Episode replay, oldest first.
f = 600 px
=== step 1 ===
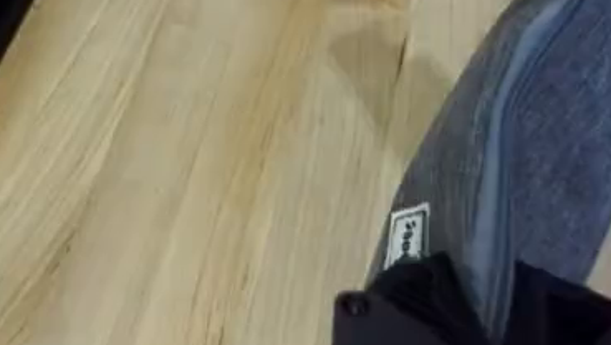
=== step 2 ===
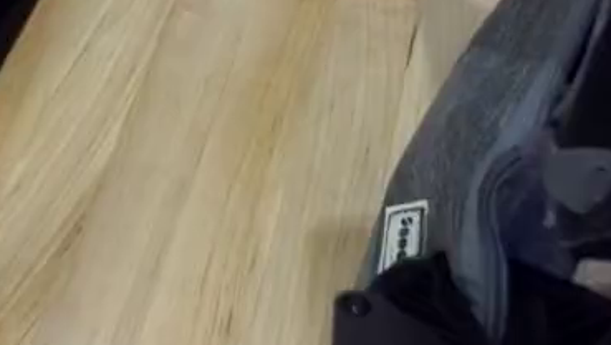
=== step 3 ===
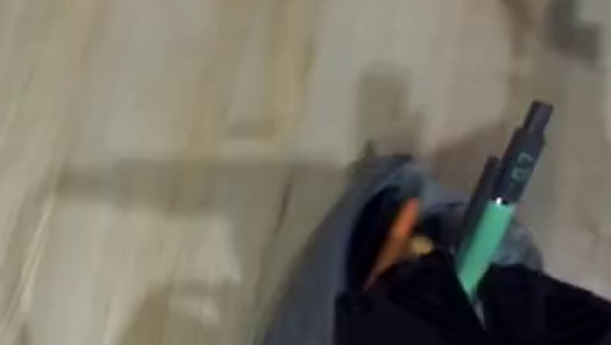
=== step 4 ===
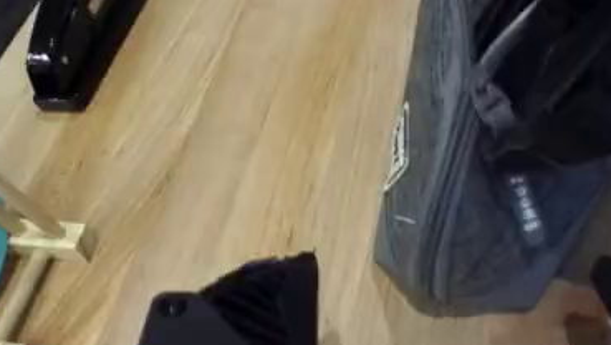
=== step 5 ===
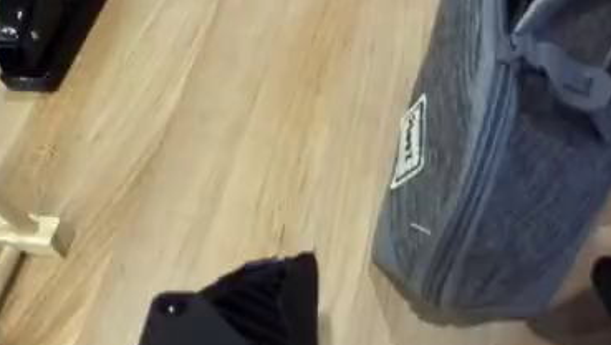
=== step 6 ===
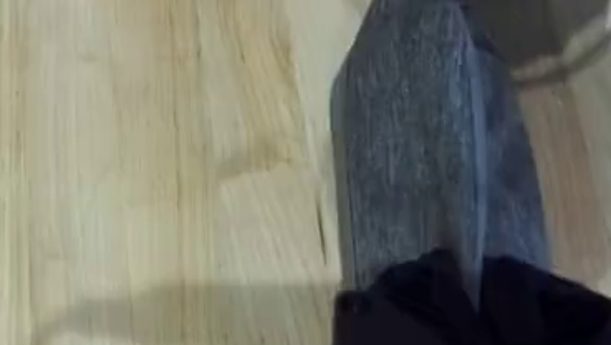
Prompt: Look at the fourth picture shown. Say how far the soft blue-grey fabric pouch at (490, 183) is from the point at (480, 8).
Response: About 13.8 centimeters, straight-line.

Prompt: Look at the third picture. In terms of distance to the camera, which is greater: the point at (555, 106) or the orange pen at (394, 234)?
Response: The point at (555, 106) lies farther out.

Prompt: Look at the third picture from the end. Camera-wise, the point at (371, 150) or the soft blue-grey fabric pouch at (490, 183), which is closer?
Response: The soft blue-grey fabric pouch at (490, 183), I think.

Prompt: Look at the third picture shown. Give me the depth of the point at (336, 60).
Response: Somewhere near 40.1 centimeters.

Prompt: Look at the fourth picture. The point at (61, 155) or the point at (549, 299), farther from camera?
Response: The point at (61, 155), it's more distant.

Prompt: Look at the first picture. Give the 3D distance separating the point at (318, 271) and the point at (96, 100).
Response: roughly 15.4 centimeters

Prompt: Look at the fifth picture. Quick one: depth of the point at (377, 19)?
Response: Roughly 35.1 centimeters.

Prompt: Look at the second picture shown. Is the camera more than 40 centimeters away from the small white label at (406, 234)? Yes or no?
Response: no

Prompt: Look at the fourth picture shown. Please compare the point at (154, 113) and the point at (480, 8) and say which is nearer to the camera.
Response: the point at (480, 8)

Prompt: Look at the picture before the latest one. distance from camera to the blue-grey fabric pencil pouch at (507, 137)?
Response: Estimated at 19.3 centimeters.

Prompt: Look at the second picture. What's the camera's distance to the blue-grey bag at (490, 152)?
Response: I'd estimate 17.9 centimeters.

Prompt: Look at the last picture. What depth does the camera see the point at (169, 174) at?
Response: I'd estimate 29.6 centimeters.

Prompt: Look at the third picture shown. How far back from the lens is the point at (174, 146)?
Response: The point at (174, 146) sits about 38.2 centimeters away.

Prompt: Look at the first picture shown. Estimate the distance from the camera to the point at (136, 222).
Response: Looks like 28.7 centimeters.

